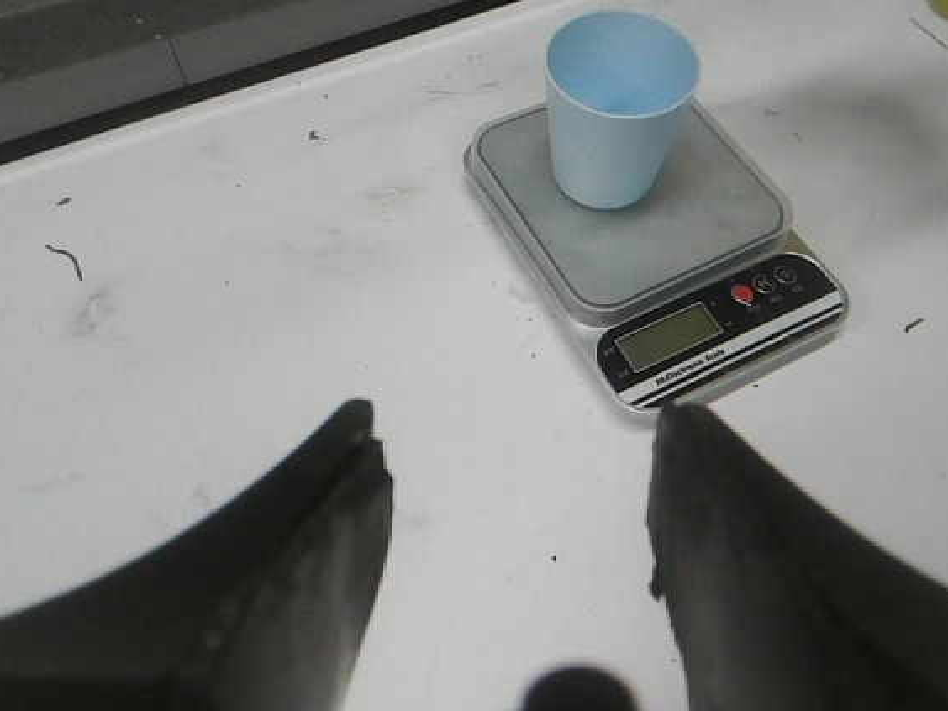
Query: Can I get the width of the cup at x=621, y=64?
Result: about 6.5 cm
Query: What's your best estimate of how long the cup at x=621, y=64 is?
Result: about 9.9 cm
